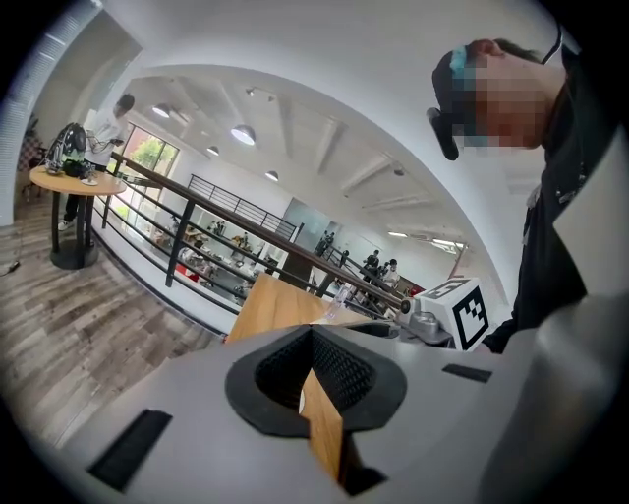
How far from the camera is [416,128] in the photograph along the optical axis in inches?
37.99

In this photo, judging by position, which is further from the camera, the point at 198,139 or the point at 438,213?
the point at 198,139

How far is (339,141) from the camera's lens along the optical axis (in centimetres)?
338.4

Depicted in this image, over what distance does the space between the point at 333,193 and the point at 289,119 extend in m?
3.534

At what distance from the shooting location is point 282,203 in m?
6.787

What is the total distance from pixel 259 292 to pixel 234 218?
63.2cm

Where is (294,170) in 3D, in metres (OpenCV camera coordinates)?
(-0.760, -3.474, 5.918)

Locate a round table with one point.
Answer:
(74, 181)

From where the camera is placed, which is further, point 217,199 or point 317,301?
point 217,199

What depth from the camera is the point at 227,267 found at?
1.082m

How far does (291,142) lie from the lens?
4449 mm

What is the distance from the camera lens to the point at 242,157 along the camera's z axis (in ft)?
18.114

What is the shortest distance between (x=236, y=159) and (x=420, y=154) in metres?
6.963

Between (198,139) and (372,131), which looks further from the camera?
(198,139)

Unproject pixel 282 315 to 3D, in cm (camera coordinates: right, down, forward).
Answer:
(-13.4, 29.3, 63.8)

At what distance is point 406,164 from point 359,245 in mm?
5715

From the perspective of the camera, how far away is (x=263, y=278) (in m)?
0.875

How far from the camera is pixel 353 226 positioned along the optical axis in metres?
6.642
